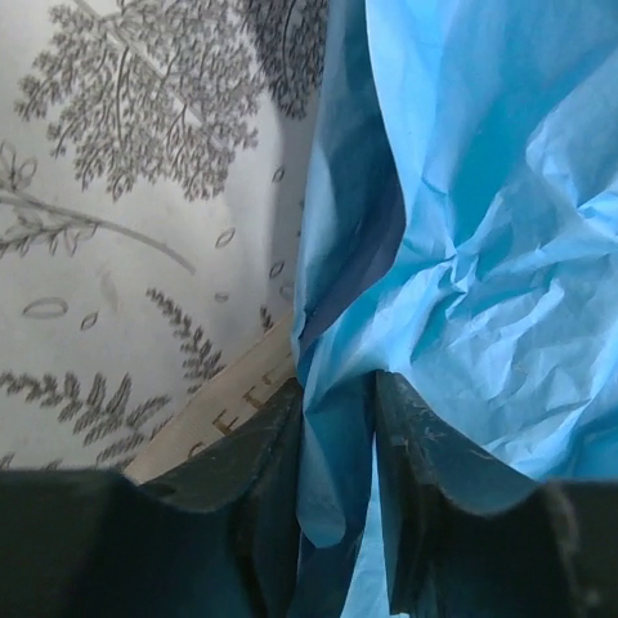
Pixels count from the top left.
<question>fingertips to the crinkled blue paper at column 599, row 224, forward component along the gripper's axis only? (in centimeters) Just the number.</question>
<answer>3.0</answer>
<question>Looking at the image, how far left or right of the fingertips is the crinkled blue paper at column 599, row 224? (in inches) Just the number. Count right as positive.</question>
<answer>2.6</answer>
